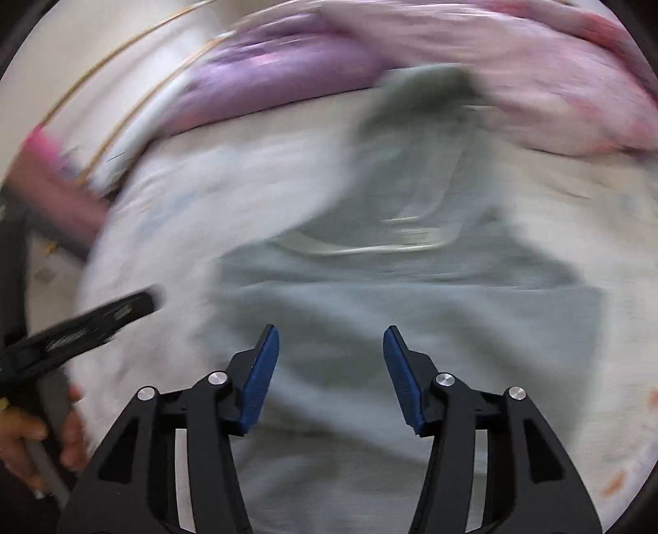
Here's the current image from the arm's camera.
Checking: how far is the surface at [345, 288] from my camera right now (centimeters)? 26.2 centimeters
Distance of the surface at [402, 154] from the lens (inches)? 12.9 inches
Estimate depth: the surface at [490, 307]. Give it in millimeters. 207 millimeters
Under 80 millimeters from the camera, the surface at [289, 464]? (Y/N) N
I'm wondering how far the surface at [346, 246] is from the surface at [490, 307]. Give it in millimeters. 175 millimeters
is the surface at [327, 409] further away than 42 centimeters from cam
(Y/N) N
